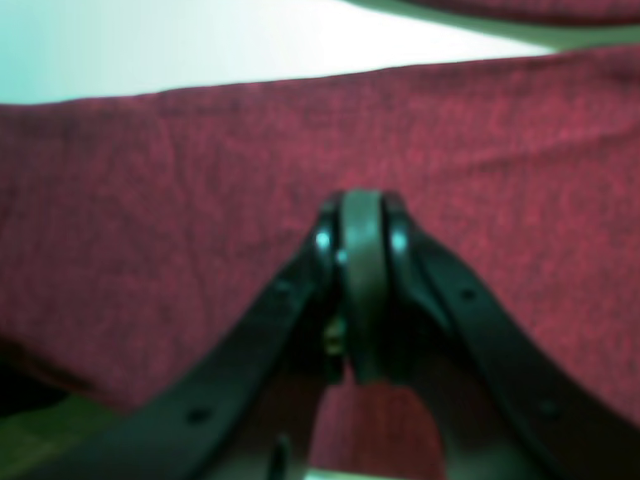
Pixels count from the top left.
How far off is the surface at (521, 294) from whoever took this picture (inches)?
Looks like 4.7 inches.
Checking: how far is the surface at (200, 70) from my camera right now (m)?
Looks like 0.147 metres.
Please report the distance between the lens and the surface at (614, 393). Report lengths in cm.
Around 11.4 centimetres.
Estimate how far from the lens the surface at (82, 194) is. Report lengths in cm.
Somewhere near 14.8 centimetres.
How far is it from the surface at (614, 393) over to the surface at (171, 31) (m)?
About 0.169 metres.
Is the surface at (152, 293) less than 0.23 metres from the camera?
yes
